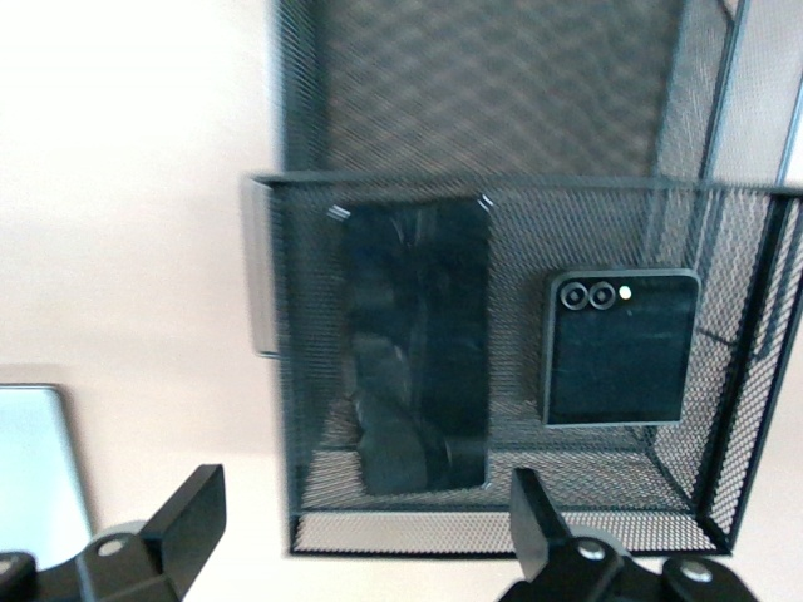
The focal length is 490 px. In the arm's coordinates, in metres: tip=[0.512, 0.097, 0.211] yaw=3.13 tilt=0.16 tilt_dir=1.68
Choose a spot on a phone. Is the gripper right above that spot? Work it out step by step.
Phone: at (620, 325)
Where the gripper would land: (378, 365)
Gap right in the image: about 0.117 m
Gap up in the image: about 0.028 m
Image right, in the arm's axes = (cos(yaw), sin(yaw)) = (cos(3.13), sin(3.13)) = (-1.000, 0.012)
Image up, in the arm's axes = (-sin(yaw), cos(yaw)) = (-0.012, -1.000)
Move = gap right * image right + gap up * image up = 0.117 * (-1.000, 0.012) + 0.028 * (-0.012, -1.000) = (-0.117, -0.027) m
New position = tip + move = (0.512, 0.097) + (-0.117, -0.027) = (0.395, 0.070) m
Length of the move = sqrt((-0.117)^2 + (-0.027)^2) = 0.120 m
Lined up (within 0.02 m)? 0.120 >= 0.02, so no
